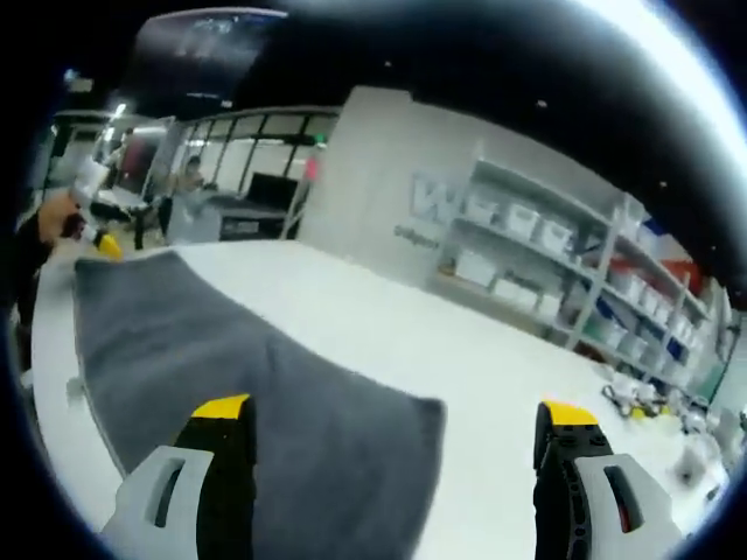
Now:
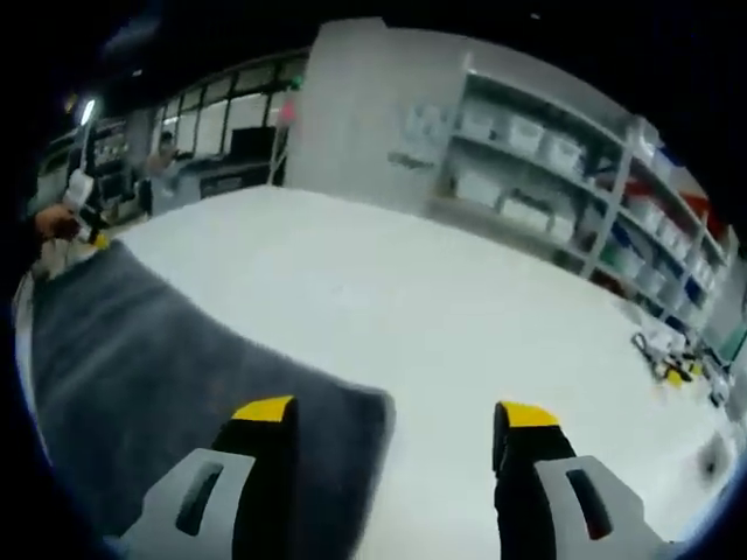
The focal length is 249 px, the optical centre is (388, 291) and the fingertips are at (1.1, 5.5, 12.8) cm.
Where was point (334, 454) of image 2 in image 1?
[406, 445]
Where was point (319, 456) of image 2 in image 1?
[393, 446]
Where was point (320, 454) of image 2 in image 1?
[394, 444]
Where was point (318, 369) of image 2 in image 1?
[387, 384]
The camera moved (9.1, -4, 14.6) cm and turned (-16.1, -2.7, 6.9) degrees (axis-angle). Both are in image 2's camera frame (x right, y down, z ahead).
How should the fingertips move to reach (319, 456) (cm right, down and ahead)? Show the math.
Same point in image 1: (393, 446)
Lens distortion: too large to triangulate
Depth by eye ≈ 15.4 cm
Right of the camera ≈ -5.3 cm
Down from the camera ≈ 12.7 cm
From the fingertips = (right, down, depth) - fingertips = (-5.3, 12.7, 15.4) - (1.1, 5.5, 12.8) = (-6.4, 7.2, 2.6) cm
If I closed now, would that point be between the fingertips? no
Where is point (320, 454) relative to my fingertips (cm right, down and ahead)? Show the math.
Same point in image 1: (394, 444)
Lens distortion: too large to triangulate
Depth by eye ≈ 15.6 cm
Right of the camera ≈ -5.3 cm
Down from the camera ≈ 12.6 cm
From the fingertips = (right, down, depth) - fingertips = (-5.3, 12.6, 15.6) - (1.1, 5.5, 12.8) = (-6.4, 7.1, 2.8) cm
If I closed now, would that point be between the fingertips? no
